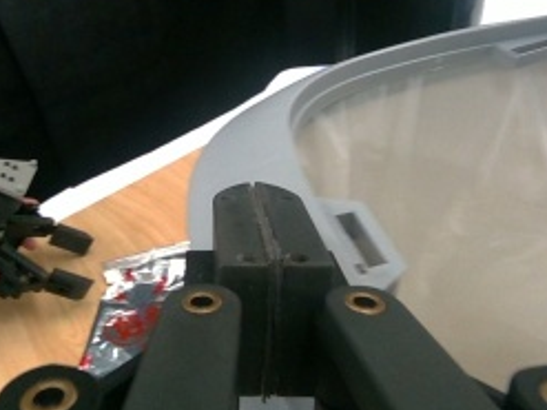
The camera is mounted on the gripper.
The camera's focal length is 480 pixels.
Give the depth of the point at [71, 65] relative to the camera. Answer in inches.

Looks like 46.7 in.

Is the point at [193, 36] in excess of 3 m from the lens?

no

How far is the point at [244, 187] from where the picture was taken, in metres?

Around 0.125 m.

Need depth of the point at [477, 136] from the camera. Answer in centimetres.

That's 23.3 cm.

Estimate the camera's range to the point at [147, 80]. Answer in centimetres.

I'd estimate 134.2 cm.

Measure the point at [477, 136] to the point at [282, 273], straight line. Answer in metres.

Roughly 0.182 m in a straight line.

